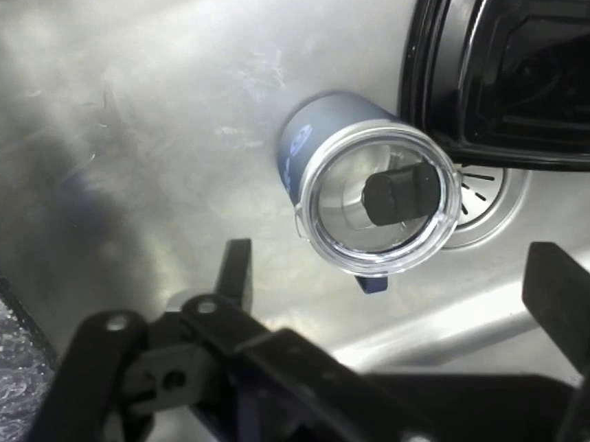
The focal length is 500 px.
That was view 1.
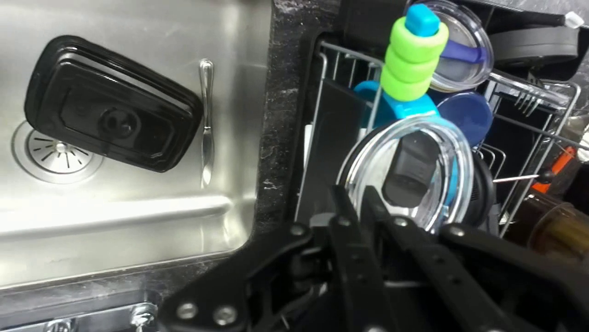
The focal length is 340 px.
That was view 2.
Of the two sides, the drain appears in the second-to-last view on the right.
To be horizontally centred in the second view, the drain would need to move right.
